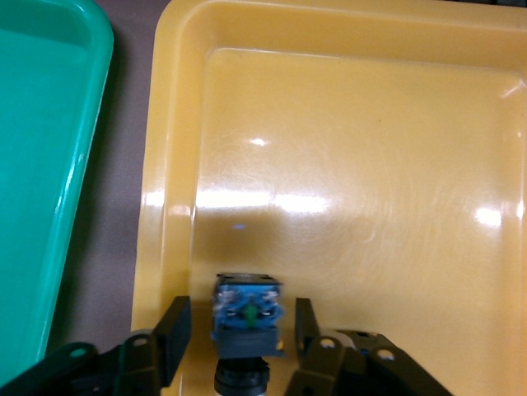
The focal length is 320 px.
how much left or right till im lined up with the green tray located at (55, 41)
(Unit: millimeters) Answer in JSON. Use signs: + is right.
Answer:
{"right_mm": -121}
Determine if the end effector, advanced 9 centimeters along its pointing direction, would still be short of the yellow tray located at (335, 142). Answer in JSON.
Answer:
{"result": false}
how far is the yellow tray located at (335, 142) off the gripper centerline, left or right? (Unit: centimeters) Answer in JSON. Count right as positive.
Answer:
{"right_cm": 5.7}
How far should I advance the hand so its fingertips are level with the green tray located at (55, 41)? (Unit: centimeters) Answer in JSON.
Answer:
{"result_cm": 5.5}
